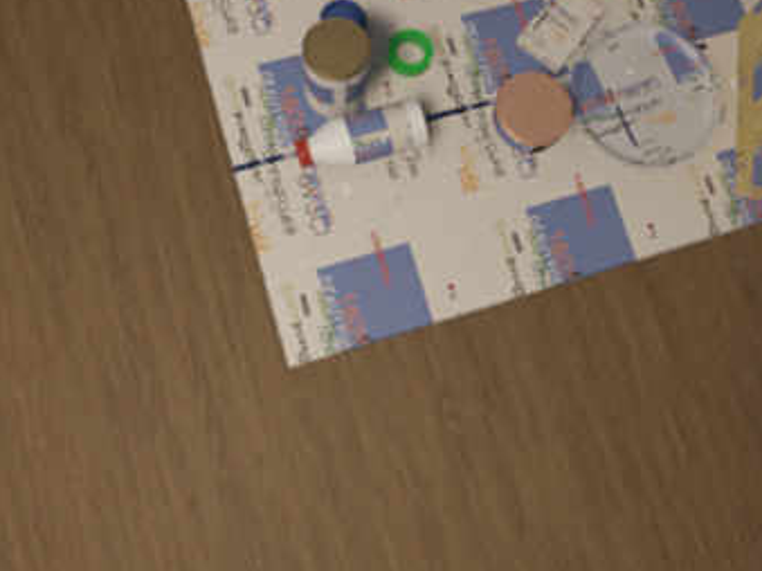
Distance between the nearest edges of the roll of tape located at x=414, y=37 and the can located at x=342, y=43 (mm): 33
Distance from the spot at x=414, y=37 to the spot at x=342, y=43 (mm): 141
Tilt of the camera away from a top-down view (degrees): 8
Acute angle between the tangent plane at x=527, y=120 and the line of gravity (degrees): 90
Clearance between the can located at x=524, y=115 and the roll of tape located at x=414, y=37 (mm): 82
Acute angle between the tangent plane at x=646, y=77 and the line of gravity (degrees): 90
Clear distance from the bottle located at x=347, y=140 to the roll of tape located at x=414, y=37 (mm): 35
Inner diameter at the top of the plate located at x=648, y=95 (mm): 169
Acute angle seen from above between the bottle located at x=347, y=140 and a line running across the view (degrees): 17
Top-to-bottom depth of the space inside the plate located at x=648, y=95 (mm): 11
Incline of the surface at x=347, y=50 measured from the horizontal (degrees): 0
